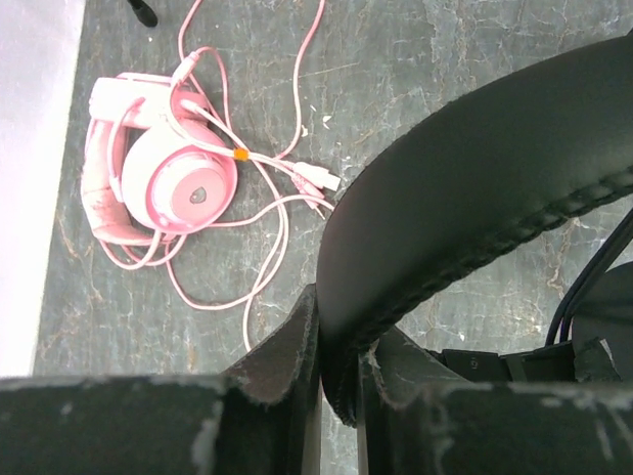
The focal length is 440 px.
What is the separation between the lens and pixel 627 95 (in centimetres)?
6.7

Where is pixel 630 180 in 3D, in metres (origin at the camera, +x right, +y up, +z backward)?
(0.047, 0.008, -0.062)

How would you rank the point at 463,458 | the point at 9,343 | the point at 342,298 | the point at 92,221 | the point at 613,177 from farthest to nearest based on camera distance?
the point at 9,343, the point at 92,221, the point at 342,298, the point at 613,177, the point at 463,458

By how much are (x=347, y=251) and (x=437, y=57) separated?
1.004 ft

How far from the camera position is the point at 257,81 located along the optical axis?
0.435 metres

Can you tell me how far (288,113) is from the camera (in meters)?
0.419

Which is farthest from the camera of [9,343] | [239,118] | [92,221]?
[9,343]

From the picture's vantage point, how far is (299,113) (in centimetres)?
41.2

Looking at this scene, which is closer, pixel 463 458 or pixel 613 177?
pixel 463 458

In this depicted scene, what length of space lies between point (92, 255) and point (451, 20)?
0.490 meters

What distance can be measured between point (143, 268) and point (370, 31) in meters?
0.359

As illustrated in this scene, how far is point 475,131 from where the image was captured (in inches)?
3.08

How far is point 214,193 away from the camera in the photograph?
412 millimetres

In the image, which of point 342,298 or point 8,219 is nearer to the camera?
point 342,298

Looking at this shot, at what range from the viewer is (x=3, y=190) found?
57.5 centimetres

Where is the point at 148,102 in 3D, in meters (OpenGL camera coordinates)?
(-0.142, 0.114, -0.384)

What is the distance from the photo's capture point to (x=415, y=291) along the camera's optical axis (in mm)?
80

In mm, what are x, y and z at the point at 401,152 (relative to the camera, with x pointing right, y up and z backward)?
(17, 17, -89)

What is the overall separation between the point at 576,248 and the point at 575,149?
0.922ft

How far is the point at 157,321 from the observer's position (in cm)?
51.9

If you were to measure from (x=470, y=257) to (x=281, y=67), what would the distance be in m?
0.390

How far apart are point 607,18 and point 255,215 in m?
0.329

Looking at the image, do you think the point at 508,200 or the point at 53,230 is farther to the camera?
the point at 53,230
